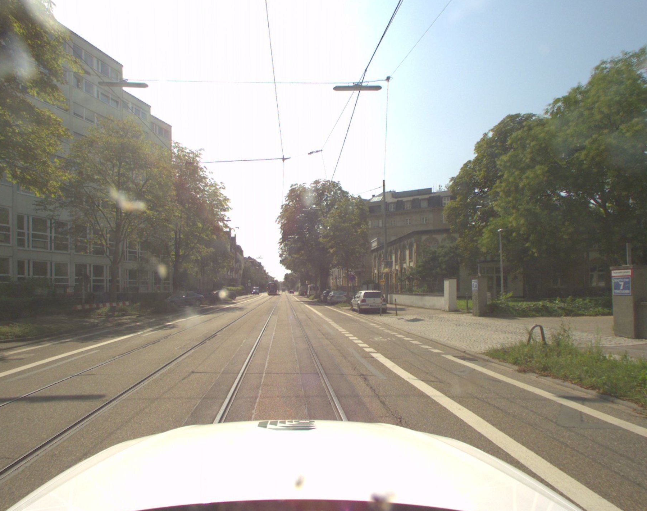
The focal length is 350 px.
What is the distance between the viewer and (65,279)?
1164 inches

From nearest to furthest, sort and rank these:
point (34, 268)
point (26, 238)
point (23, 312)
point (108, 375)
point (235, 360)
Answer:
point (108, 375), point (235, 360), point (23, 312), point (26, 238), point (34, 268)

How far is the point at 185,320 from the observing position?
54.4 feet

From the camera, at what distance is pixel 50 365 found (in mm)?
6365

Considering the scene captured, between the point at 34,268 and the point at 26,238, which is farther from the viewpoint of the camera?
the point at 34,268

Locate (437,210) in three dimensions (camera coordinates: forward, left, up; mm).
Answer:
(68510, -20535, 7935)

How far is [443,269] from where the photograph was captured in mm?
34399

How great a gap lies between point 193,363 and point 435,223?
6639cm

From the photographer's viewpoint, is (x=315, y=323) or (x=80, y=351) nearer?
(x=80, y=351)

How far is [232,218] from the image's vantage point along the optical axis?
112ft

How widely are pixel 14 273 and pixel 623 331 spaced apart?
3438cm

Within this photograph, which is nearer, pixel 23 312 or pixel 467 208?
pixel 23 312

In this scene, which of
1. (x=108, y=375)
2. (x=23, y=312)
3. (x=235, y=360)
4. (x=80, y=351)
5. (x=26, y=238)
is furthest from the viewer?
(x=26, y=238)

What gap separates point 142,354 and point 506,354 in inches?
331

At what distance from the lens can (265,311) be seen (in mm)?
23654

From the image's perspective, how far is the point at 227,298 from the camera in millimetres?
48977

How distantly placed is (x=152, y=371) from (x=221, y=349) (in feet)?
7.96

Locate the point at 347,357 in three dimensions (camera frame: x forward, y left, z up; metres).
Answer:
(7.73, -0.52, -2.26)

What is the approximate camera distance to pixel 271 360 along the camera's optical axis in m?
7.14

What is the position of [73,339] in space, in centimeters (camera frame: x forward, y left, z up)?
(1017, 807, -266)

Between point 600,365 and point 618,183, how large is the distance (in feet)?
51.7

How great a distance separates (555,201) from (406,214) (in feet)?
162

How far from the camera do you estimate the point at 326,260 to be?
45.3m
